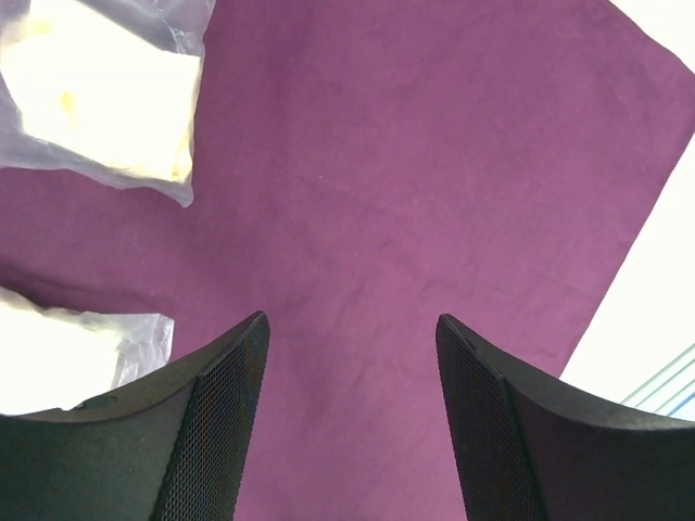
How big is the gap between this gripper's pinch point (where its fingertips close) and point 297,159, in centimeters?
14.4

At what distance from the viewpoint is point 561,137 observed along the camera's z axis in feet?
1.032

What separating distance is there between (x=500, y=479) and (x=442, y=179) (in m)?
0.238

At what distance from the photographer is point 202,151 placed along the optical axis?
242 millimetres

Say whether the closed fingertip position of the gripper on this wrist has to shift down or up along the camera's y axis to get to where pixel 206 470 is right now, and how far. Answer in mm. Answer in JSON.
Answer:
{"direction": "down", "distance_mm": 23}

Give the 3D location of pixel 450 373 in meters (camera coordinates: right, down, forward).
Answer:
(0.028, 0.033, 0.126)

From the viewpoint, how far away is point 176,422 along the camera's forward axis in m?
0.072

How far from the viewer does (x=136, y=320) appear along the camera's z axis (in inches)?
9.59

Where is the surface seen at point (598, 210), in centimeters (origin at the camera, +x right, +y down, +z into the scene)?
(20.3, -4.5, 34.9)

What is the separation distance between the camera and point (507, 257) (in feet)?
1.102

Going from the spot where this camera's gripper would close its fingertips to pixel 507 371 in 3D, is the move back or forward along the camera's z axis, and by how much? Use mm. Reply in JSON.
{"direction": "back", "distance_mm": 57}

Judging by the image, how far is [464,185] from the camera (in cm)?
30.3

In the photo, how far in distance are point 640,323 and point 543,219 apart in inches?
7.17

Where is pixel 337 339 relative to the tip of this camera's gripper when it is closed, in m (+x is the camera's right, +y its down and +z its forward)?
(-0.012, 0.035, 0.162)

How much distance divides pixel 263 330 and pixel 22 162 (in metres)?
0.165

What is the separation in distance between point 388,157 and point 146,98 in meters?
0.145

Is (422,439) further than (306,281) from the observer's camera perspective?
Yes

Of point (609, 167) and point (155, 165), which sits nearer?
point (155, 165)

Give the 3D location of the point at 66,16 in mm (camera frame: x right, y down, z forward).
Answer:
(-128, -110, 186)

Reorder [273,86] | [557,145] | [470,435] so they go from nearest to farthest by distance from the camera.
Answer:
[470,435] < [273,86] < [557,145]

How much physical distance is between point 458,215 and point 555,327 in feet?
0.508

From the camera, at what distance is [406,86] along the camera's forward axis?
0.875 ft

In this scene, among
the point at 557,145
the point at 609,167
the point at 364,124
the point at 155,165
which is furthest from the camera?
the point at 609,167

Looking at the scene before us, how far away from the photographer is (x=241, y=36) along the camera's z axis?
229mm

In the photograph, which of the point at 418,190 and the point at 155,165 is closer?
the point at 155,165

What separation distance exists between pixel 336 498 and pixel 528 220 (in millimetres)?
283

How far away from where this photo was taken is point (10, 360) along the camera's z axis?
220 millimetres
